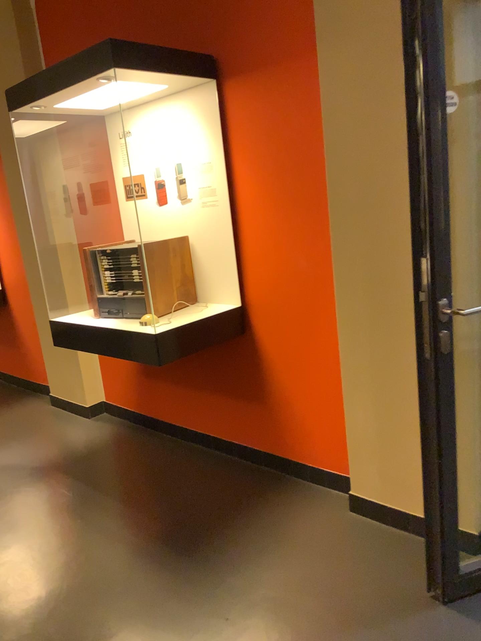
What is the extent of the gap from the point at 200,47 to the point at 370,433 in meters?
1.96

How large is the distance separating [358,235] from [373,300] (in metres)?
0.26

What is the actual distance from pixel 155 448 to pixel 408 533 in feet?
5.33

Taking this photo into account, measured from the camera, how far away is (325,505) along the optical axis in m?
2.48

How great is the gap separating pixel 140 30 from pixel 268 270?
145 cm

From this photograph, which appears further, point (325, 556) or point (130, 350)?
point (130, 350)

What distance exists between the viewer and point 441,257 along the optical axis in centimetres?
163

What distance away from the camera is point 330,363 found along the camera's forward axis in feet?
8.09

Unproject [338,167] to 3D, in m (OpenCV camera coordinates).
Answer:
(0.39, -0.57, 2.08)

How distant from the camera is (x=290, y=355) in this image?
8.56 feet

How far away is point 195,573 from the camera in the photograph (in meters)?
2.11

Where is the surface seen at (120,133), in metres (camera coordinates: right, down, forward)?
(-0.68, -1.04, 3.05)

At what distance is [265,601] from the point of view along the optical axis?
1933 mm

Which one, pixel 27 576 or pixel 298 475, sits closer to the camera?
pixel 27 576

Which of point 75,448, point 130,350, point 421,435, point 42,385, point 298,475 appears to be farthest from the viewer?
point 42,385

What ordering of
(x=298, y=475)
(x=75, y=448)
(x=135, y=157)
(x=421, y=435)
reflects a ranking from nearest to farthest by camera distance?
(x=421, y=435) < (x=298, y=475) < (x=135, y=157) < (x=75, y=448)

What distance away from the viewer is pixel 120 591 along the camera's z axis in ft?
6.75

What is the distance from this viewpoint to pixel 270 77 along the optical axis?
232cm

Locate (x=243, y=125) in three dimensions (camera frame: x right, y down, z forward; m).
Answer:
(0.02, -0.88, 2.48)

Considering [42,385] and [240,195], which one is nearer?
[240,195]

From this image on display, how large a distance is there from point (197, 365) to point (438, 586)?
5.48 ft

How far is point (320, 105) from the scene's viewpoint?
6.71ft

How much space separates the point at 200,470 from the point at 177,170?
1637 mm
